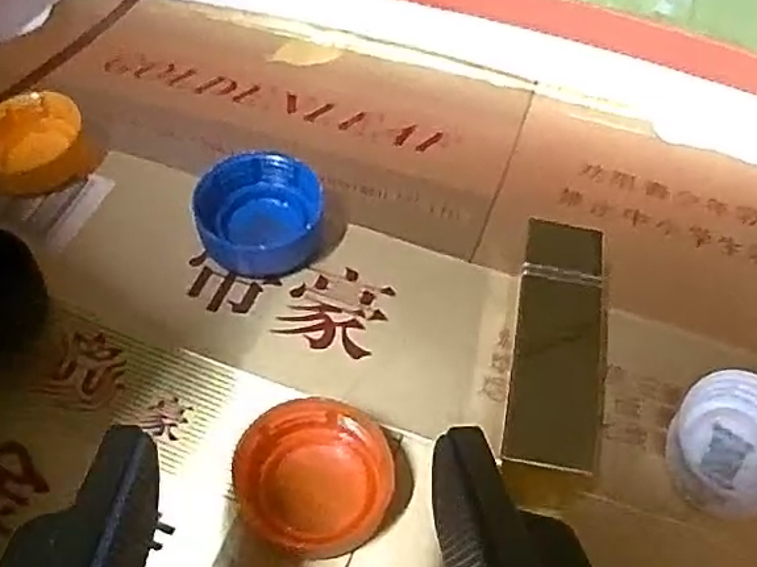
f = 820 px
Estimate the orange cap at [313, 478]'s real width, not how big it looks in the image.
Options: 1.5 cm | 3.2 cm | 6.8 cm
3.2 cm
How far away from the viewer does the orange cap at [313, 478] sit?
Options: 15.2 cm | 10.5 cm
15.2 cm
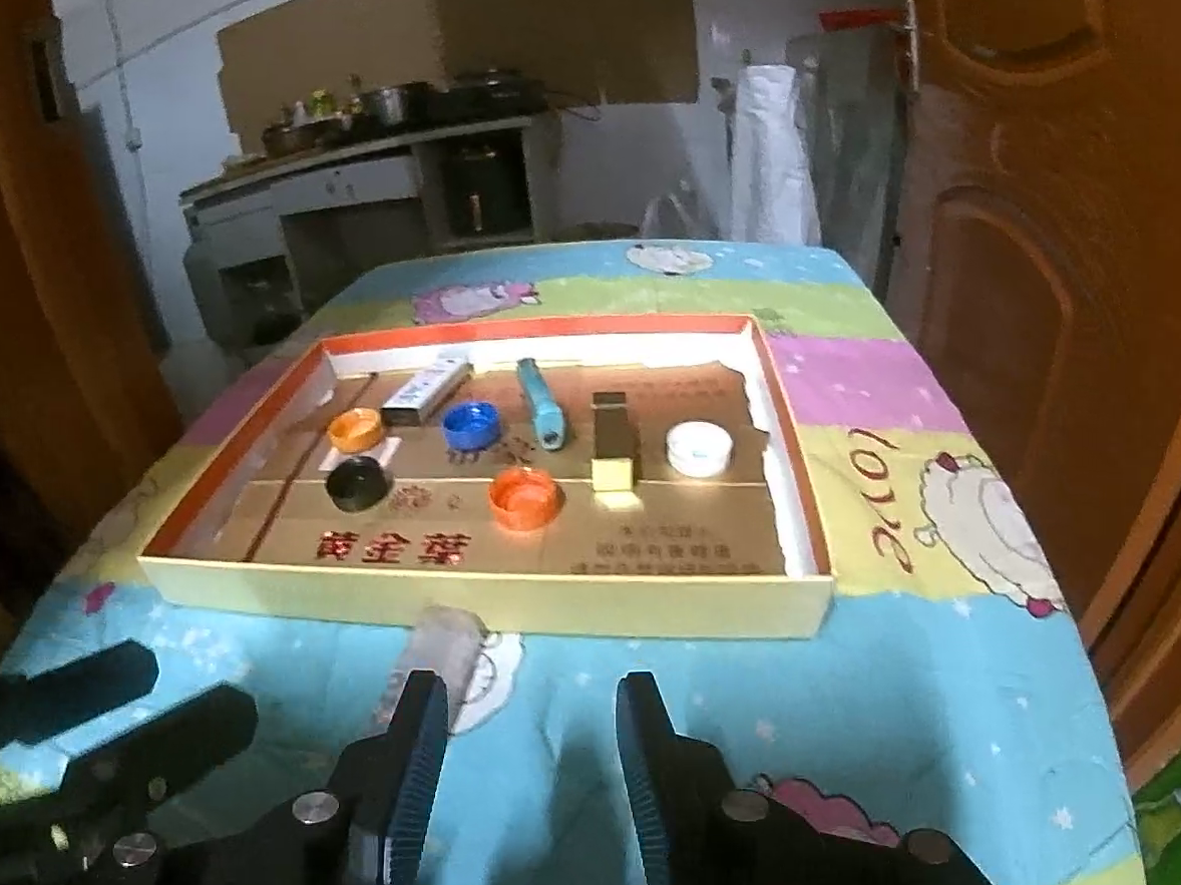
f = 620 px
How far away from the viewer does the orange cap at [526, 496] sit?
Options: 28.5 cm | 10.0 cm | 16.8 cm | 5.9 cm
28.5 cm
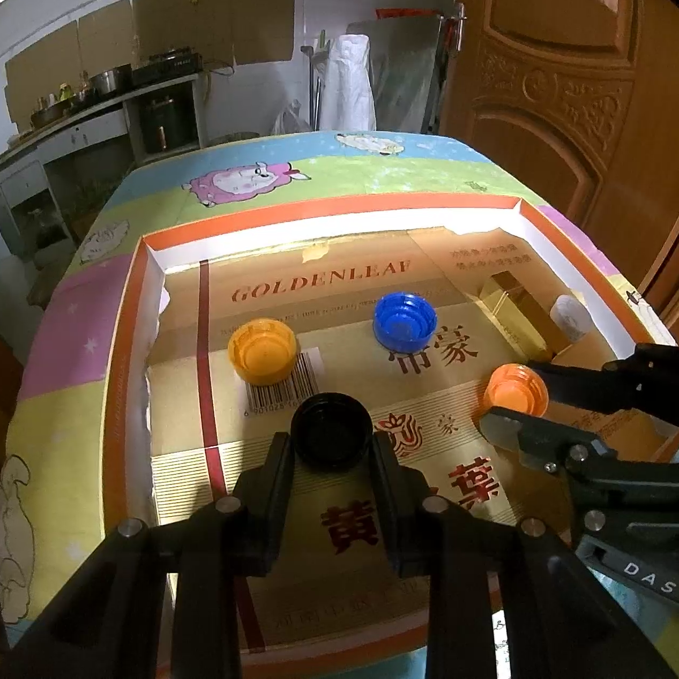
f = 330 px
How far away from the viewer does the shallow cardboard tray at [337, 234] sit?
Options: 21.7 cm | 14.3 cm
21.7 cm
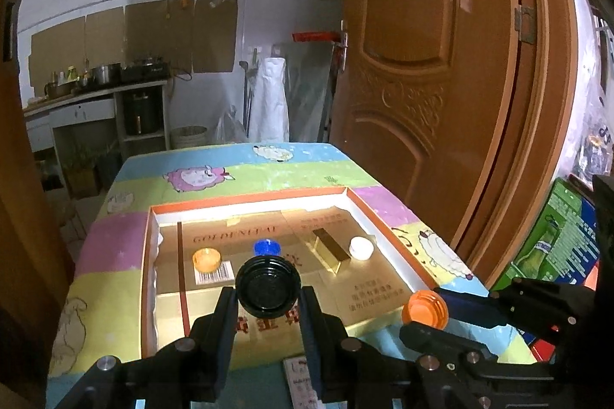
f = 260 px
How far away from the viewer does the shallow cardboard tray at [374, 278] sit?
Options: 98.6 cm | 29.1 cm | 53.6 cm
29.1 cm
